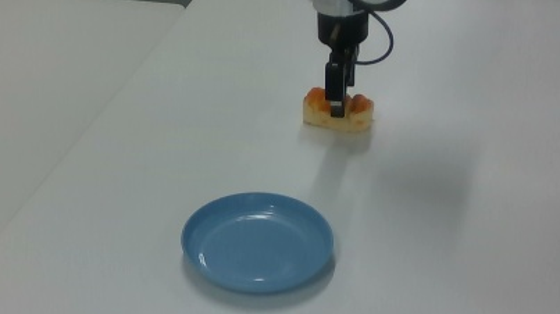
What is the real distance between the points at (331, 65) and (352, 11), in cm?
8.3
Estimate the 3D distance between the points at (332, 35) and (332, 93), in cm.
8.7
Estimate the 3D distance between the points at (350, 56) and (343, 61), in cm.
2.5
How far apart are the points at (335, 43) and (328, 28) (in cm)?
2.5
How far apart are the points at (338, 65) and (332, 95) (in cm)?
4.8
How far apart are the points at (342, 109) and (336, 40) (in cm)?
11.2
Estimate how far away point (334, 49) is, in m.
1.257
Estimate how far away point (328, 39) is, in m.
1.254
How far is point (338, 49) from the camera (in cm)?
125.4
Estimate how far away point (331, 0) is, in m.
1.203
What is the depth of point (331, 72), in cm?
124.7
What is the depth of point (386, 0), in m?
1.071
